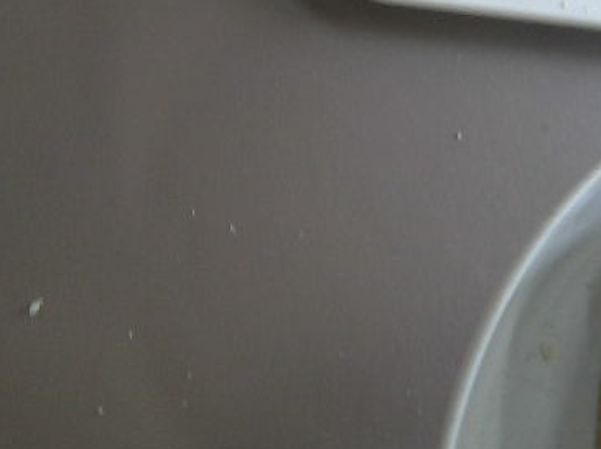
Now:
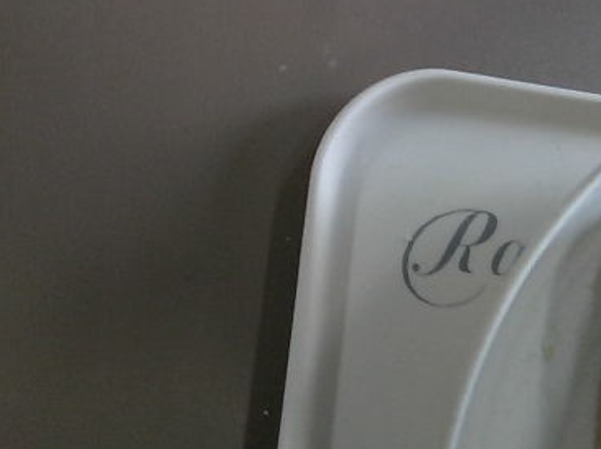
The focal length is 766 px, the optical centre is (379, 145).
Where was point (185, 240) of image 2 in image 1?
out of view
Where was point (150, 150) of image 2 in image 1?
out of view
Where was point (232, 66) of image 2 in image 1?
out of view
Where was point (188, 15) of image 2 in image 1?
out of view
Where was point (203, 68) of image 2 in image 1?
out of view
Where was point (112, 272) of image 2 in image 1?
out of view
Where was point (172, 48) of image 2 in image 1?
out of view
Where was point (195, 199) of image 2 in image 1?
out of view
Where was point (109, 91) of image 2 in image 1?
out of view
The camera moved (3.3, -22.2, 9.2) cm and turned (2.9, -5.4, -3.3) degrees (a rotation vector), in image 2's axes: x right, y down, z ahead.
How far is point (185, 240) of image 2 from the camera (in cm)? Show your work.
In image 1: out of view, so can't triangulate
Depth ≈ 19.5 cm
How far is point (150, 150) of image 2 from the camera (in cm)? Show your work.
In image 1: out of view, so can't triangulate
Depth ≈ 19.6 cm
